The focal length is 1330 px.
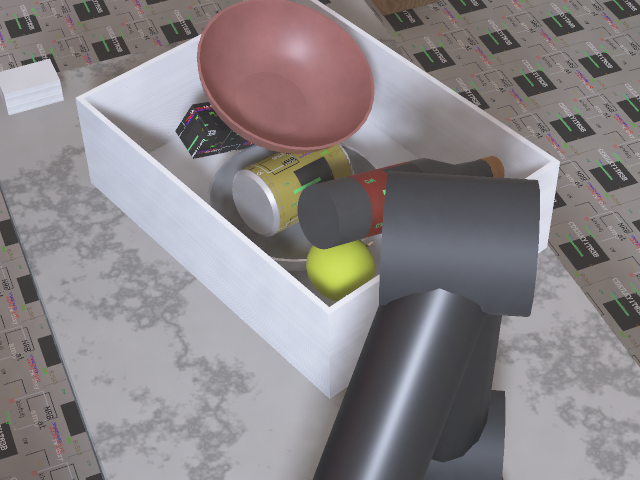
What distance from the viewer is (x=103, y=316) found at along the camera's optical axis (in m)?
1.326

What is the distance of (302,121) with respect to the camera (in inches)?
54.98

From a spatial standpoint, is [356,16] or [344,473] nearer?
[344,473]

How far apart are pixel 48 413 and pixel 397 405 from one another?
4.821 ft

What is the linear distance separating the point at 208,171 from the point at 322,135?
0.520ft

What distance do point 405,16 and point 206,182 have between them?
1626mm

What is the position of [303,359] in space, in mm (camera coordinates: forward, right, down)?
(1252, -16, 113)

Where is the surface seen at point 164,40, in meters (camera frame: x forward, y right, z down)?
(2.941, -0.344, -0.441)

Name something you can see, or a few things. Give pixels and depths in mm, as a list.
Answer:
- block [30, 87]: 1535 mm
- can [282, 186]: 1329 mm

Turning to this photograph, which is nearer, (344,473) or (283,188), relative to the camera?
(344,473)

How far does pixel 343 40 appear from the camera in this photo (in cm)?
140.6

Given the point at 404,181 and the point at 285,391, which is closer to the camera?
the point at 404,181

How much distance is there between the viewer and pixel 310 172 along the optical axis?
134.9 centimetres

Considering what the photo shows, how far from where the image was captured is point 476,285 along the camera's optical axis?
0.843m

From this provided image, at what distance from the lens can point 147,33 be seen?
2.960m

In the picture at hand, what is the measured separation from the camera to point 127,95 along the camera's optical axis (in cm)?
142.0

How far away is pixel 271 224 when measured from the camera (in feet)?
4.392

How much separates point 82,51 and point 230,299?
5.651 feet
